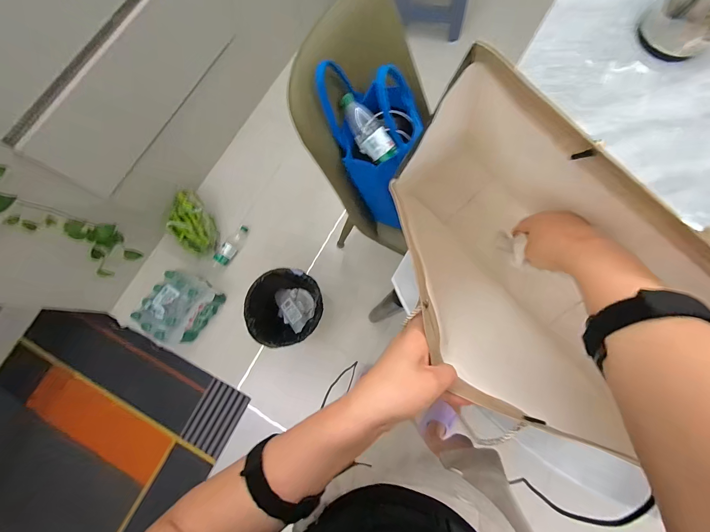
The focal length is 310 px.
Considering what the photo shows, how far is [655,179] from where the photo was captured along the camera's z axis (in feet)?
2.020

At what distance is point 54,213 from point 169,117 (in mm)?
485

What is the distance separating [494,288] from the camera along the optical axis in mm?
506

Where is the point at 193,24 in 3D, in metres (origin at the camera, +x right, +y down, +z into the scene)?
(-0.549, -0.821, 1.061)

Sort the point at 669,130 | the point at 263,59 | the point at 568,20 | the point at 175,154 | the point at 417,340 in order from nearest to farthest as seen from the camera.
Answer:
the point at 417,340, the point at 669,130, the point at 568,20, the point at 175,154, the point at 263,59

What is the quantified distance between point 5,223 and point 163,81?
634 mm

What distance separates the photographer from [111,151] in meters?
0.964

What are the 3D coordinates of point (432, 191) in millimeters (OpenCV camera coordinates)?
(143, -137, 577)

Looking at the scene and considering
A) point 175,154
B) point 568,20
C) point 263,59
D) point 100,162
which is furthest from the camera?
point 263,59

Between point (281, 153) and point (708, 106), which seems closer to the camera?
point (708, 106)

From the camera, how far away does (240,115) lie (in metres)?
1.438

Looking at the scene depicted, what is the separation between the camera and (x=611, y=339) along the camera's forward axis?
0.227 metres

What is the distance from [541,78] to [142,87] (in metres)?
1.138

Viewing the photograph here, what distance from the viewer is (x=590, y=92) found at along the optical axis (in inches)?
26.27

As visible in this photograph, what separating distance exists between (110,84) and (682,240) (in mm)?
1265

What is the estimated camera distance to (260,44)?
1.363m

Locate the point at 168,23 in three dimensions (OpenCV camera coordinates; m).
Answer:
(-0.591, -0.771, 0.989)

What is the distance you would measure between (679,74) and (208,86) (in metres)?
1.406

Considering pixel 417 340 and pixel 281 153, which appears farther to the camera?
pixel 281 153

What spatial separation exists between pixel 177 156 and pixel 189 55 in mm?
352

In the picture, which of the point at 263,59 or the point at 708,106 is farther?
the point at 263,59

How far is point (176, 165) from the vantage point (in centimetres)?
122.5

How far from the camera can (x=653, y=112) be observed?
0.630 meters
